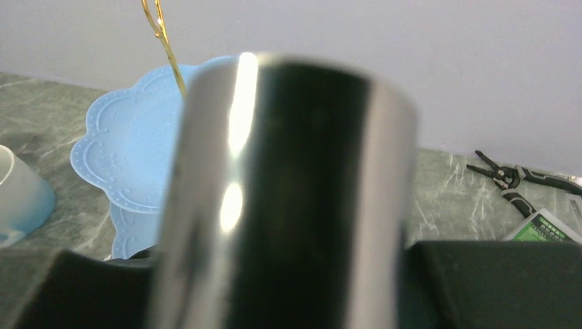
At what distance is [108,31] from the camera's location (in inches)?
17.80

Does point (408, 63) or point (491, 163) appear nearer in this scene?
point (408, 63)

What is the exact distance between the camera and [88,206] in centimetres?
39.8

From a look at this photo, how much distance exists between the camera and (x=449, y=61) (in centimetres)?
38.2

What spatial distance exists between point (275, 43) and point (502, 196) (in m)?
0.399

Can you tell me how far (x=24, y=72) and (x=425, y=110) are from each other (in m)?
0.722

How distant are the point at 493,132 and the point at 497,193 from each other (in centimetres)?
9.2

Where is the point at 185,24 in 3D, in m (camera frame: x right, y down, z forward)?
(-0.157, -0.197, 0.419)

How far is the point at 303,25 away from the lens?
1.269 ft

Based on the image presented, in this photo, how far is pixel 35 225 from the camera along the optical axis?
367mm

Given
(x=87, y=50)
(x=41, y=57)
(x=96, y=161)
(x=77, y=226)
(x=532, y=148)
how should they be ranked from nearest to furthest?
(x=96, y=161) < (x=77, y=226) < (x=532, y=148) < (x=87, y=50) < (x=41, y=57)

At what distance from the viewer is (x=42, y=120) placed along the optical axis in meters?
0.489

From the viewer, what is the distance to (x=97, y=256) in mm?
359

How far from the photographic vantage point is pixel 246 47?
42.8cm

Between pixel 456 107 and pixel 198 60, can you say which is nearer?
pixel 456 107

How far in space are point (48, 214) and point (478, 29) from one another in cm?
58.0

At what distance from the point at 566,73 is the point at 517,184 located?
0.163 m

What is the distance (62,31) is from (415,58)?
53.9cm

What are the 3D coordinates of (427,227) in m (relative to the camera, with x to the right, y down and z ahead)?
(0.179, 0.088, 0.403)

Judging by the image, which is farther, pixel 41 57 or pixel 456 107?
pixel 41 57

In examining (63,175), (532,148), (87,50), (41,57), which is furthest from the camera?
(41,57)

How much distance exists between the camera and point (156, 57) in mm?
471

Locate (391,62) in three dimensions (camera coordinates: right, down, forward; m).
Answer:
(0.128, -0.136, 0.400)
